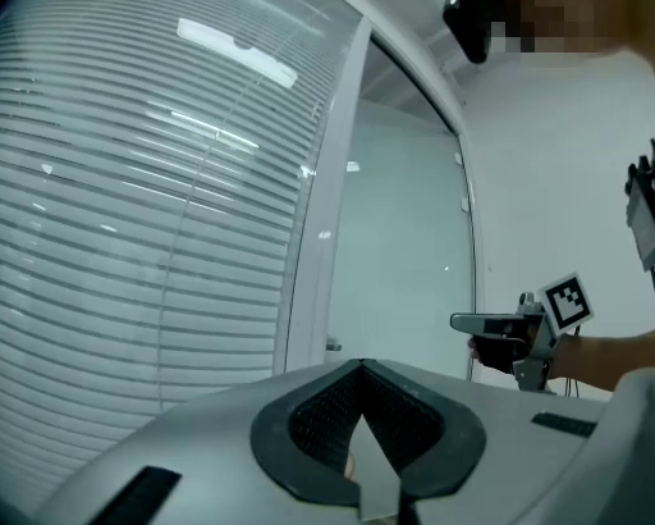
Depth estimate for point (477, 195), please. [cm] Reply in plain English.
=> Point (477, 195) appears at a camera distance of 92.8 centimetres.
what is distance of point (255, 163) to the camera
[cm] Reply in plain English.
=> The range from the camera to point (255, 163) is 26.5 centimetres.
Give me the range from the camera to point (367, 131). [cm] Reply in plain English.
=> The estimated depth of point (367, 131) from the camera is 47.7 centimetres.
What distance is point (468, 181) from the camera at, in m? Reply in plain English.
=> Relative to the camera, point (468, 181) sits at a depth of 0.910 metres.
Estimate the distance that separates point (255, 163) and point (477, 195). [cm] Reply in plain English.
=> The straight-line distance between point (255, 163) and point (477, 195) is 123.3 centimetres.
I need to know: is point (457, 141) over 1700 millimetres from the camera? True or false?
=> False.
